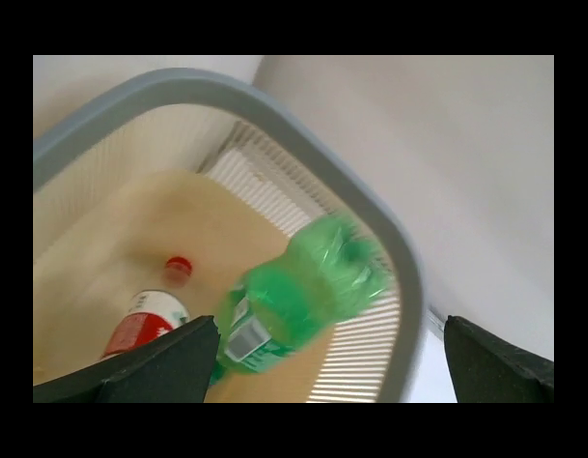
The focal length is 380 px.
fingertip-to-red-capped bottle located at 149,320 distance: 212 millimetres
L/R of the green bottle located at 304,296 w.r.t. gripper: left
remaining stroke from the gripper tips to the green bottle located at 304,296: 78 millimetres
